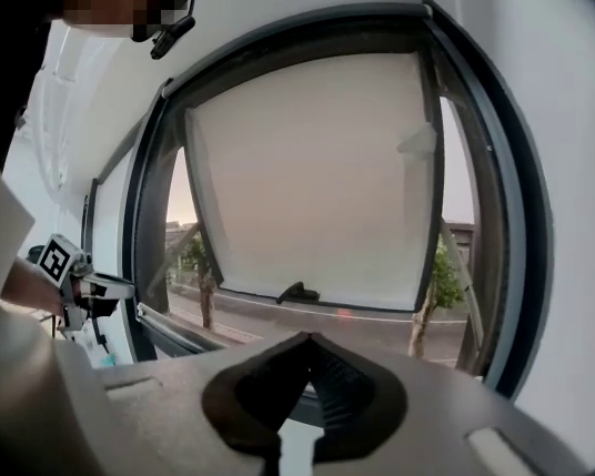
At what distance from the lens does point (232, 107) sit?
0.477 m

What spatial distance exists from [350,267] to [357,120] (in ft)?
1.391

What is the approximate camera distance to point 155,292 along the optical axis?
461 millimetres

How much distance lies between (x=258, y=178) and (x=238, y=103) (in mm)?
271

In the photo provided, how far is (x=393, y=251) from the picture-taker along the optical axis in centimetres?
43.5

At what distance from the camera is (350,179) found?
0.428m

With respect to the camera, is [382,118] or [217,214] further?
[217,214]

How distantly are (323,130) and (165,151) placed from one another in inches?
21.33

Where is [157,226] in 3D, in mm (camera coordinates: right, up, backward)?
(-477, 44, -485)

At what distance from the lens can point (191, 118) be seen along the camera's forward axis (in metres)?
0.517

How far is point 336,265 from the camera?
51.7 cm

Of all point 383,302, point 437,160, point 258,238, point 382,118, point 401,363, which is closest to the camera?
point 401,363

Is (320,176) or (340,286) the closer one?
(320,176)

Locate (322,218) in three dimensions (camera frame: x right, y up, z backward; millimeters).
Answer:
(73, 60, -490)

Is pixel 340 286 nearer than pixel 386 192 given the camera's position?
No

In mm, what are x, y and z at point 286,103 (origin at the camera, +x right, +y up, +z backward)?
(-36, 394, -423)

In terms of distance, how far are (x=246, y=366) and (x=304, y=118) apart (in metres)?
0.535

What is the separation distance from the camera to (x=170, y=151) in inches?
19.82

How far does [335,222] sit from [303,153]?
21.8cm

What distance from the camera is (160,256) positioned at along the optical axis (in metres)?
0.496

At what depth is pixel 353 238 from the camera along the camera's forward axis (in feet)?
1.548

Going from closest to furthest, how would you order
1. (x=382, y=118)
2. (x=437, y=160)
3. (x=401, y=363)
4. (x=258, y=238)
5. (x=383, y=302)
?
(x=401, y=363) → (x=437, y=160) → (x=382, y=118) → (x=383, y=302) → (x=258, y=238)

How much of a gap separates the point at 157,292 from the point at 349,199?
0.686m
